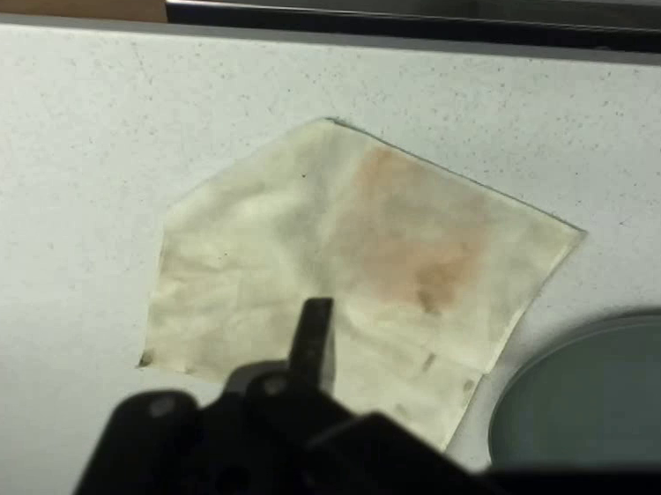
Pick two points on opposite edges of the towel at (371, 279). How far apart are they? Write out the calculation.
Actual size ≈ 28.8 cm
Opposite edges: (165, 224), (519, 320)
Size in the image = √((519 − 165)² + (320 − 224)²) = 367 px
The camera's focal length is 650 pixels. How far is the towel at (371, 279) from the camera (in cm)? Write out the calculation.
Distance from the camera = focal length × actual size / size in the image = 650 × 28.8 / 367 = 51.0 cm
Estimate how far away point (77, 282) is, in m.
0.553
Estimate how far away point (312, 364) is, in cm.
12.6
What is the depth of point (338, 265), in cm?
50.4
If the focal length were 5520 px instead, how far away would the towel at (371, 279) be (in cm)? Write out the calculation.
Distance from the camera = focal length × actual size / size in the image = 5520 × 28.8 / 367 = 433.2 cm
